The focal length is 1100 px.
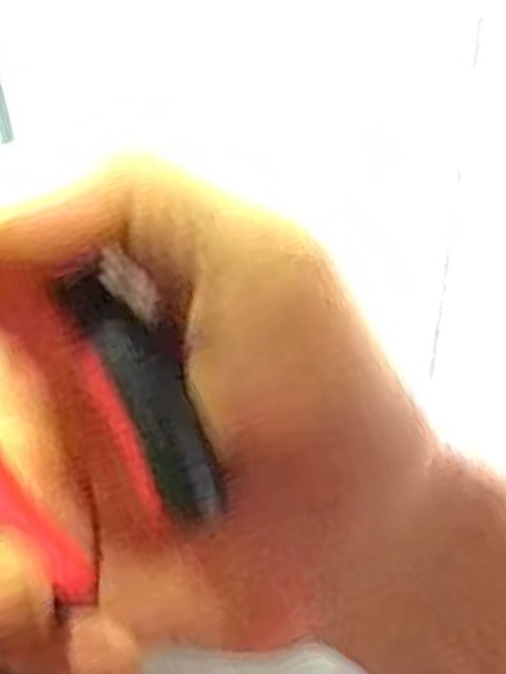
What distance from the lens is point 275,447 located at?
191 millimetres

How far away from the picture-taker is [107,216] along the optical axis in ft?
0.572

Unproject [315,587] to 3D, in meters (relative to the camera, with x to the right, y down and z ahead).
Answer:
(0.012, 0.049, 0.214)

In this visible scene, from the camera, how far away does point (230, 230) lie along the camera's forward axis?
0.178 meters

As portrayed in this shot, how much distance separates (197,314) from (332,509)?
47 mm

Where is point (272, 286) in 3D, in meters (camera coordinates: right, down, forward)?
(0.003, -0.008, 0.179)

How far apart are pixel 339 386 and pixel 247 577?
4.9 cm

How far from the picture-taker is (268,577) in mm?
213

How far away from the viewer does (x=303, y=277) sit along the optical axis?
180mm

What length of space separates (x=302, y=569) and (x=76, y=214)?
0.272 ft

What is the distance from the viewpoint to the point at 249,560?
0.211 metres

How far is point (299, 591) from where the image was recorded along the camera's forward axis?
215 millimetres

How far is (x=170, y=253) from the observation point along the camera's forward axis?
6.97 inches

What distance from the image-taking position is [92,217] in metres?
0.174

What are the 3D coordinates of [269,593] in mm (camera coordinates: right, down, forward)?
(3, 51, 215)
